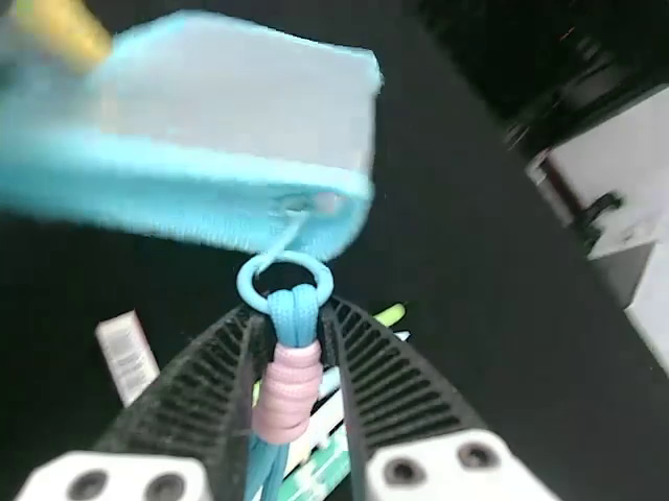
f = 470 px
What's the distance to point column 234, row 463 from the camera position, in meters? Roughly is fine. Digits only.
0.09
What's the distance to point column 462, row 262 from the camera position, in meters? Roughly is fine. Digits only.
0.35
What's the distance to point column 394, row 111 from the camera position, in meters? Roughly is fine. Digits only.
0.37
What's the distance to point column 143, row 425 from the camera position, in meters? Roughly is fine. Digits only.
0.08
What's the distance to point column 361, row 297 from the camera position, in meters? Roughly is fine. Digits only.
0.29
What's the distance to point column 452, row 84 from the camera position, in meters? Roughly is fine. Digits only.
0.41
